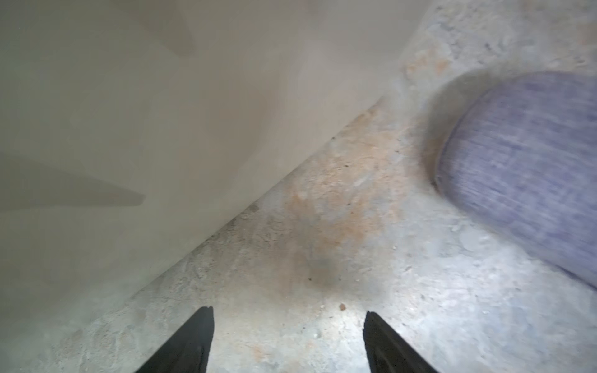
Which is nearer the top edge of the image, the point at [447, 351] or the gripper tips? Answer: the gripper tips
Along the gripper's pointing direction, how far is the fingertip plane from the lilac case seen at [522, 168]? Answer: approx. 1.3 cm
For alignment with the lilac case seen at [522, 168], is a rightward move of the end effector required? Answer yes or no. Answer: yes
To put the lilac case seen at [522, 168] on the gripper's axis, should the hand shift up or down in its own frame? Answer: up
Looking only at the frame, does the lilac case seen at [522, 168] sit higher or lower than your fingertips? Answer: higher
